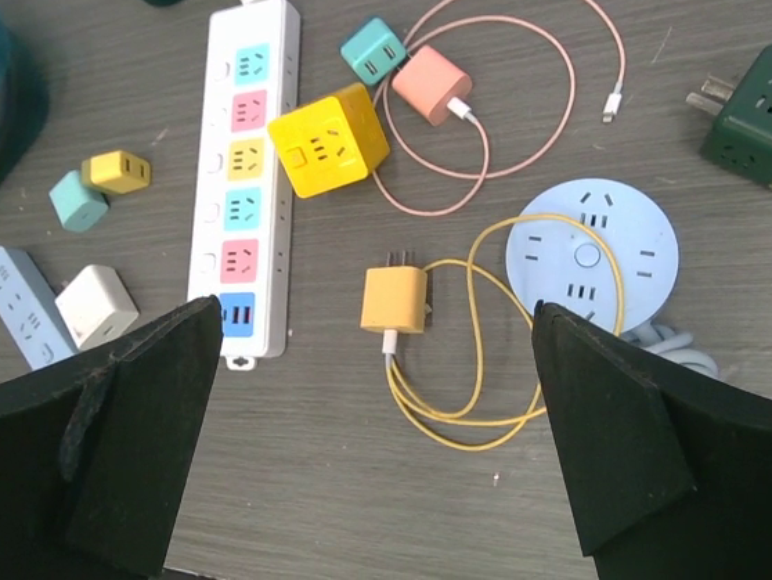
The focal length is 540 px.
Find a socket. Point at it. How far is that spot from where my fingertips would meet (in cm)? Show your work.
Where the fingertips would meet: pixel (372, 312), depth ≈ 14.9 cm
Socket: pixel (18, 292), depth ≈ 51.1 cm
Forward = object depth − fingertip depth = 51.1 − 14.9 = 36.2 cm
Right of the fingertips ≈ -34.4 cm
Down from the fingertips ≈ 2.5 cm
Total distance = √(forward² + right² + down²) = √(36.2² + (-34.4)² + 2.5²) = 50.0 cm
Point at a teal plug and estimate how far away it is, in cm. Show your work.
Location: (372, 50)
Edges: (353, 69), (394, 33)
Apparent size = √((394 − 353)² + (69 − 33)²) = 55 px
Real size ≈ 4.0 cm
Distance = focal length × real size ÷ apparent size = 540 × 4.0 ÷ 55 = 39.3 cm
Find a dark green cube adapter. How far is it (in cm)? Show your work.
Location: (765, 136)
Edges: (754, 61), (754, 180)
Apparent size = 180 − 61 = 119 px
Real size ≈ 6.8 cm
Distance = focal length × real size ÷ apparent size = 540 × 6.8 ÷ 119 = 30.9 cm
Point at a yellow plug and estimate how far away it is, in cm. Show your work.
Location: (394, 302)
Edges: (392, 329), (396, 263)
Apparent size = √((396 − 392)² + (329 − 263)²) = 66 px
Real size ≈ 4.5 cm
Distance = focal length × real size ÷ apparent size = 540 × 4.5 ÷ 66 = 36.8 cm
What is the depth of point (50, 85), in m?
0.590
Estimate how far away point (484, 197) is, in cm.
39.2
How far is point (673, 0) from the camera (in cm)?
36.8
